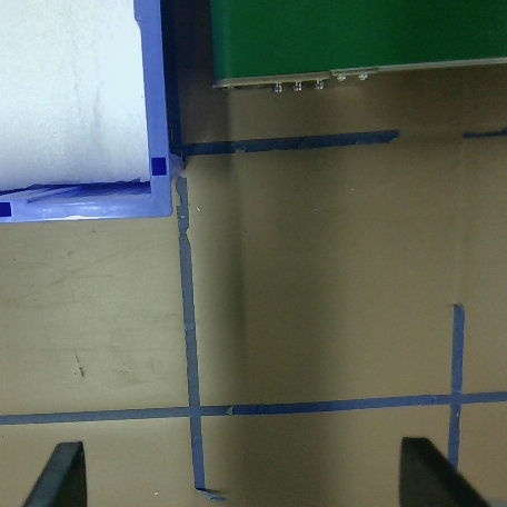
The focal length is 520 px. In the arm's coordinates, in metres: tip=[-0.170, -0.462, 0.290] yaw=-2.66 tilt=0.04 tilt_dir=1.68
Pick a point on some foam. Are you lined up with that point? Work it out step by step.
Foam: pixel (43, 75)
Going straight down, the gripper lands at: (220, 281)
Offset right in the image ≈ -0.134 m
Offset up in the image ≈ 0.171 m
Image right, in the arm's axes = (cos(yaw), sin(yaw)) = (cos(-2.66), sin(-2.66)) = (-0.886, -0.463)
Image up, in the arm's axes = (-sin(yaw), cos(yaw)) = (0.463, -0.886)
Move = offset right × image right + offset up × image up = -0.134 × (-0.886, -0.463) + 0.171 × (0.463, -0.886) = (0.198, -0.089) m
Goal = tip + move = (-0.170, -0.462) + (0.198, -0.089) = (0.028, -0.551) m
Distance to move = √(0.198² + (-0.089)²) = 0.217 m
Lined up (within 0.02 m)? 0.217 ≥ 0.02, so no
